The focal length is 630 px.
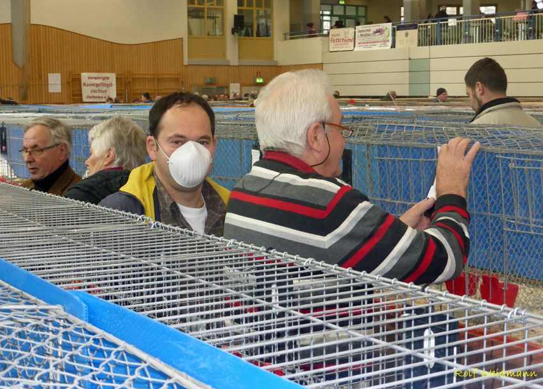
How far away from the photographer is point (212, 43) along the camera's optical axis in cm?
2581

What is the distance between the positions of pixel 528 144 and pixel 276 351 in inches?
127

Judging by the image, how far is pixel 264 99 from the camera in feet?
6.50

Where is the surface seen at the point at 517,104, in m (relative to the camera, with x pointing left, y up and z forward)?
(-1.92, 0.70, 4.87)

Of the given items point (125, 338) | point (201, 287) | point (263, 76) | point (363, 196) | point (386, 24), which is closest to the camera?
point (125, 338)

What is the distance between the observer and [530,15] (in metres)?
18.3

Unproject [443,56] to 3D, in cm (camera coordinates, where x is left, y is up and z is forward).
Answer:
(-558, 447, 2023)

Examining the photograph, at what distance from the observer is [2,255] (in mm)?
1263

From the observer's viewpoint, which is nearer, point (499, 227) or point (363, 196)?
point (363, 196)

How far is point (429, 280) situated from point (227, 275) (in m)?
0.71

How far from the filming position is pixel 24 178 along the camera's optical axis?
6.13m

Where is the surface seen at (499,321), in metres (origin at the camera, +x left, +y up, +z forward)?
(-0.32, -0.18, 0.88)

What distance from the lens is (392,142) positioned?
155 inches

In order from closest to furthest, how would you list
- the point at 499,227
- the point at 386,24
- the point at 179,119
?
the point at 179,119 < the point at 499,227 < the point at 386,24

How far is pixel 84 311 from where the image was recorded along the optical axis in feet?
2.94

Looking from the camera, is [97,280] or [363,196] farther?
[363,196]

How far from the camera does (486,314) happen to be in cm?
93

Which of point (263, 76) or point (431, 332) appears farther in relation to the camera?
point (263, 76)

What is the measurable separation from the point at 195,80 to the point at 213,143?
23.3 meters

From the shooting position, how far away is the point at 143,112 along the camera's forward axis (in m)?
7.13

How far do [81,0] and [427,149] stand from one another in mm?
21394

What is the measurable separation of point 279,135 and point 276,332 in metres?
1.06

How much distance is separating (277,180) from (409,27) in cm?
2096
